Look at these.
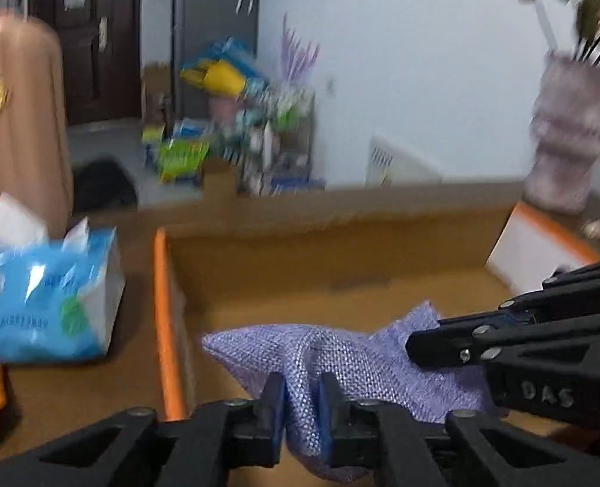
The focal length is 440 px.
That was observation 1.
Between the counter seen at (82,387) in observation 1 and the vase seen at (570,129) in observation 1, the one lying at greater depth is the vase.
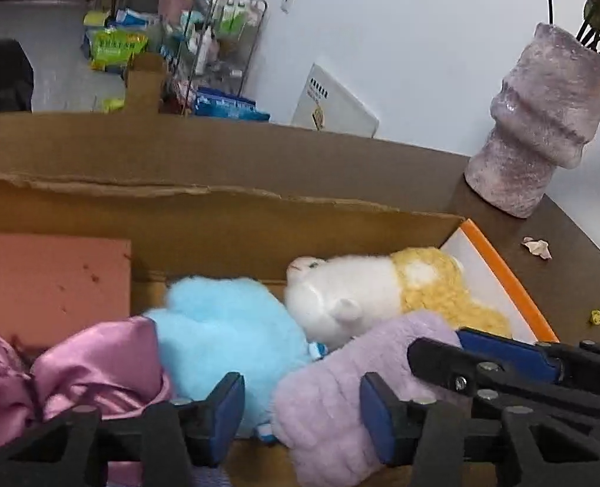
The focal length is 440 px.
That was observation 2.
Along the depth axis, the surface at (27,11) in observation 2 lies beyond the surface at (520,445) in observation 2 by 283.6 centimeters.
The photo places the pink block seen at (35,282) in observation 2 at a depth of 18.1 centimeters.
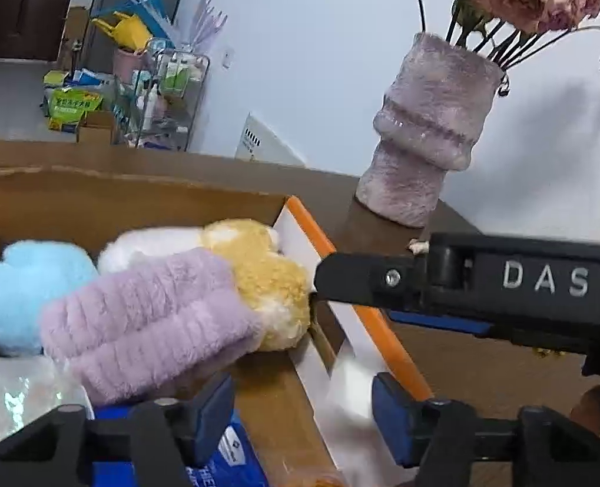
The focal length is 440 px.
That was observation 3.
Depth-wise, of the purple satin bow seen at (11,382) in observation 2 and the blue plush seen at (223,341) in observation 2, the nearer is the purple satin bow.
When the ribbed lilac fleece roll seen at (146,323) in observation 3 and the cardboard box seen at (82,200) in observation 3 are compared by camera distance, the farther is the cardboard box.
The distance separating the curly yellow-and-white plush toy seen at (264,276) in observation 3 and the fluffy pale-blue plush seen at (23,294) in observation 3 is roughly 13.0 centimeters.
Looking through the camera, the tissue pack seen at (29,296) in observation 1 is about 25.4 centimeters away.
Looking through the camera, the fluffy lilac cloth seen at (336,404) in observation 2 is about 16.4 centimeters away.
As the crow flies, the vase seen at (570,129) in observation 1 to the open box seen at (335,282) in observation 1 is 44.1 centimeters.
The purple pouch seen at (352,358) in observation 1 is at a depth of 16.4 centimeters.
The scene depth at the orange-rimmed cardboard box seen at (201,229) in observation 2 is 23.4 centimeters.
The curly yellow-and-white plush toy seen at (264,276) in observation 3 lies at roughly 23.6 centimeters from the camera.
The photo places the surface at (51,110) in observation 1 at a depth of 34.1 centimeters.
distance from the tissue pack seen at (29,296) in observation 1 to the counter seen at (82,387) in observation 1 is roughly 7.1 centimeters
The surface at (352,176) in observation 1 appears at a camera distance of 173.3 centimeters.
